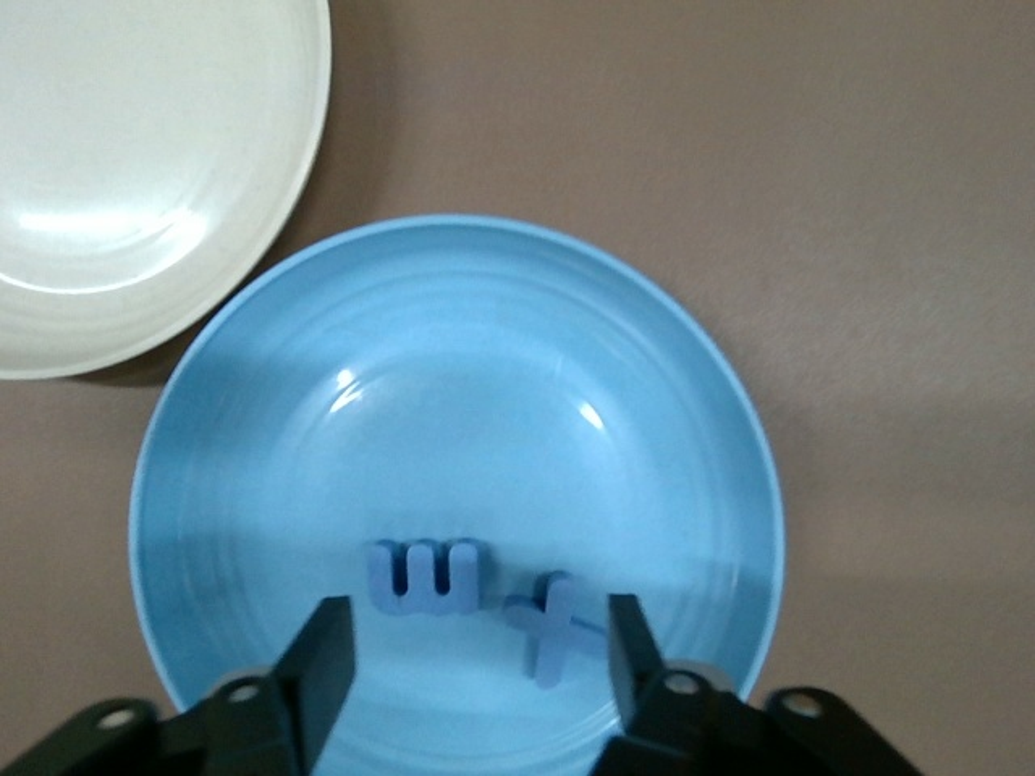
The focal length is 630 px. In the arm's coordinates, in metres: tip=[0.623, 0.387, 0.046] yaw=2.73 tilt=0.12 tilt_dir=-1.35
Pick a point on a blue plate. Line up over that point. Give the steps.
Blue plate: pixel (453, 371)
Going straight down, the gripper lands at: (497, 566)
Gap right in the image ≈ -0.013 m
Gap up in the image ≈ 0.065 m
Image right, in the arm's axes = (cos(yaw), sin(yaw)) = (cos(2.73), sin(2.73)) = (-0.916, 0.400)
Image up, in the arm's axes = (-sin(yaw), cos(yaw)) = (-0.400, -0.916)
Move = gap right * image right + gap up * image up = -0.013 * (-0.916, 0.400) + 0.065 * (-0.400, -0.916) = (-0.014, -0.065) m
New position = tip + move = (0.623, 0.387) + (-0.014, -0.065) = (0.609, 0.322) m
Length of the move = sqrt((-0.014)^2 + (-0.065)^2) = 0.066 m
Lined up before moving (within 0.02 m)? 0.066 >= 0.02, so no
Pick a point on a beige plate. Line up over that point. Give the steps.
Beige plate: pixel (131, 144)
Going straight down, the gripper lands at: (497, 566)
Gap right in the image ≈ -0.123 m
Gap up in the image ≈ 0.145 m
Image right, in the arm's axes = (cos(yaw), sin(yaw)) = (cos(2.73), sin(2.73)) = (-0.916, 0.400)
Image up, in the arm's axes = (-sin(yaw), cos(yaw)) = (-0.400, -0.916)
Move = gap right * image right + gap up * image up = -0.123 * (-0.916, 0.400) + 0.145 * (-0.400, -0.916) = (0.055, -0.182) m
New position = tip + move = (0.623, 0.387) + (0.055, -0.182) = (0.678, 0.205) m
Length of the move = sqrt(0.055^2 + (-0.182)^2) = 0.190 m
Lined up before moving (within 0.02 m)? 0.190 >= 0.02, so no
